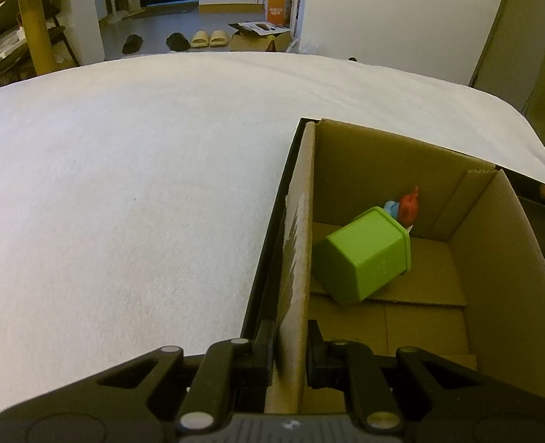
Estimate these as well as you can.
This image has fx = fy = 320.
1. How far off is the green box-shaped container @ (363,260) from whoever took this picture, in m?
0.184 meters.
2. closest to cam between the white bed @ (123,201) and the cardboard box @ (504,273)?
The cardboard box.
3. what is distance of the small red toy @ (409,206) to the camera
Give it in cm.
21.4 centimeters.
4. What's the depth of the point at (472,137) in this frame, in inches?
15.6 inches.
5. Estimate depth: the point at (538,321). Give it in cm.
13.3 centimeters.
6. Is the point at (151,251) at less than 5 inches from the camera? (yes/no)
No.
